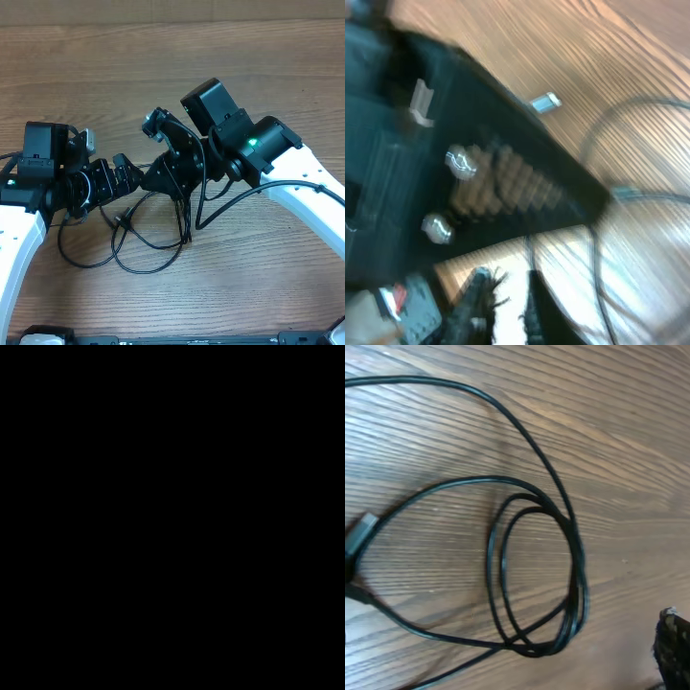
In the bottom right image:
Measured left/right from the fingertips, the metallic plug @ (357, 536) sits 9.1 centimetres to the left.
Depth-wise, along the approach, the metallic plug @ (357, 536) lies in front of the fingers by 10.3 centimetres.
